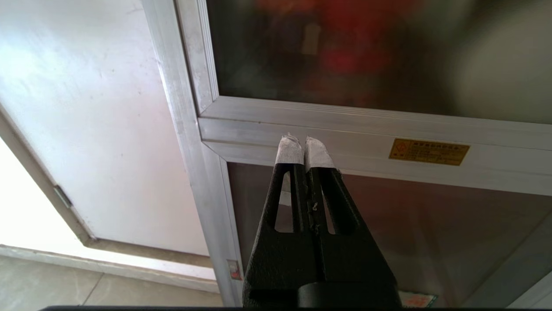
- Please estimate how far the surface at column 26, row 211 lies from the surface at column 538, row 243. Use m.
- About 1.41 m
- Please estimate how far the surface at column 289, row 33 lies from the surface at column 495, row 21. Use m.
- About 0.20 m
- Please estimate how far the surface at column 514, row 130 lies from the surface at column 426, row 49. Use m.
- About 0.15 m
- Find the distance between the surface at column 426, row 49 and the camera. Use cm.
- About 29 cm
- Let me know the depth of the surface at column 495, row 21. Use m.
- About 0.27 m
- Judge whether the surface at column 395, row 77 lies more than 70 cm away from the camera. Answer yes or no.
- No
